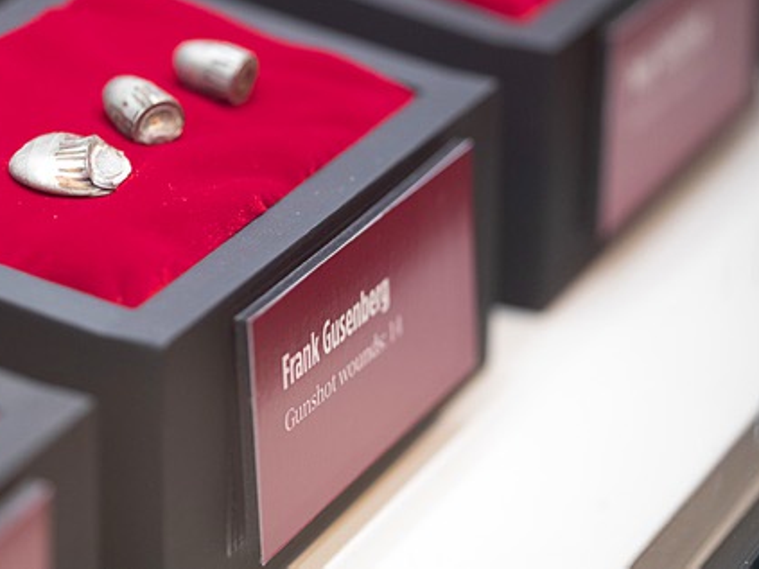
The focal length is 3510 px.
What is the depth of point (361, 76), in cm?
74.1
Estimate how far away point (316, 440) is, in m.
0.69
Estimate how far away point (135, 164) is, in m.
0.70
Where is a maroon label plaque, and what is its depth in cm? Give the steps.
Position in the image: (361, 347)
Endpoints: (261, 551), (469, 146)
Size in the image = √((469 - 261)² + (551 - 146)²) = 455 px
Real size ≈ 9.1 cm
Distance from the camera = focal length · real size / size in the image = 3510 · 9.1 / 455 = 70.2 cm
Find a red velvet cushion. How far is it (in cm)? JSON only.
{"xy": [63, 96], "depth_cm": 72.3}
